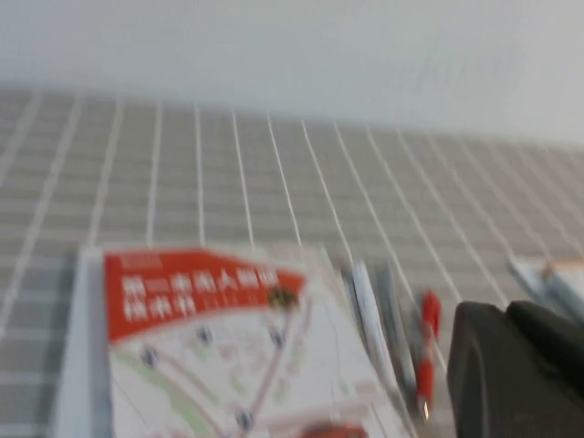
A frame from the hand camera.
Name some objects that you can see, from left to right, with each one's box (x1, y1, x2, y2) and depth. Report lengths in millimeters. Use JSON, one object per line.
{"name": "red and white book", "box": [104, 247, 409, 438], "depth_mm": 371}
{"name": "red pen", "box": [417, 290, 442, 422], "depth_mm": 485}

